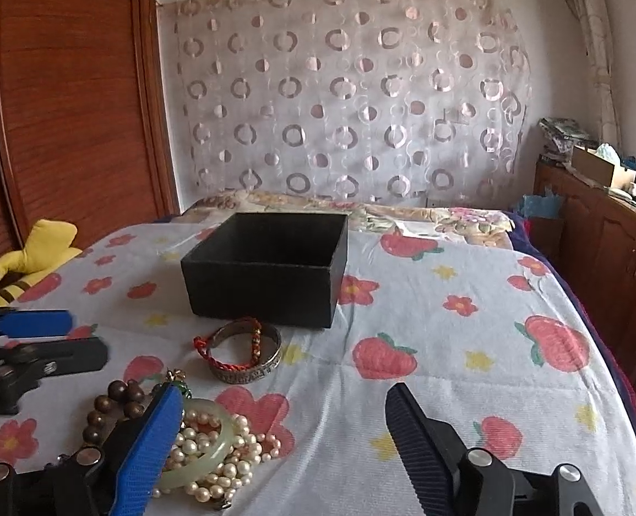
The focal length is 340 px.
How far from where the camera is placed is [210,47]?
1.850 meters

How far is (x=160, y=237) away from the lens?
18.87 inches

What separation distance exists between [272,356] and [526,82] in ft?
7.390

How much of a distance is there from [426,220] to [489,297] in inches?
40.85

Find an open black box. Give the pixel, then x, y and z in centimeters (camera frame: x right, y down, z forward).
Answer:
(264, 289), at (-4.2, 2.4, 26.2)

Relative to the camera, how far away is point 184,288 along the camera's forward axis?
0.336 meters

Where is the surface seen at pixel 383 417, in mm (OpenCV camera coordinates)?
(42, 96, 190)

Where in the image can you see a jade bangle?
(226, 429)

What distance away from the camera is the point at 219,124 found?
208.8cm

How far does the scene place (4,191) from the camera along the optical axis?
0.600 meters

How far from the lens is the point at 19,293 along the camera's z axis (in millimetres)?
506

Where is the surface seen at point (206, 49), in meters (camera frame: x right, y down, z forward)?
(-0.687, -1.419, 1.859)

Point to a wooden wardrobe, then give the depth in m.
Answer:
[38,97], 0.654 m

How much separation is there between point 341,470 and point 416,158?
2.071 m

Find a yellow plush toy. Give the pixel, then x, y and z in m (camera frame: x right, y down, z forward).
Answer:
(33, 256), at (-0.626, -0.027, 0.559)

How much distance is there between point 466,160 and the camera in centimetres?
190.9

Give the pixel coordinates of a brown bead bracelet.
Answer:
[110, 405]

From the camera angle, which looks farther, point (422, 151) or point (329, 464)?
point (422, 151)

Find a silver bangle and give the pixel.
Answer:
(242, 377)

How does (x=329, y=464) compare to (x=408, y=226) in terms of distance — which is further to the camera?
(x=408, y=226)

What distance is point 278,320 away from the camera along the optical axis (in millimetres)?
273

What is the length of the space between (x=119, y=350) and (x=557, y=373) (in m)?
0.365

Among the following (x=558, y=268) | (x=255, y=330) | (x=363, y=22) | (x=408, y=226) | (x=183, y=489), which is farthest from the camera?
(x=363, y=22)
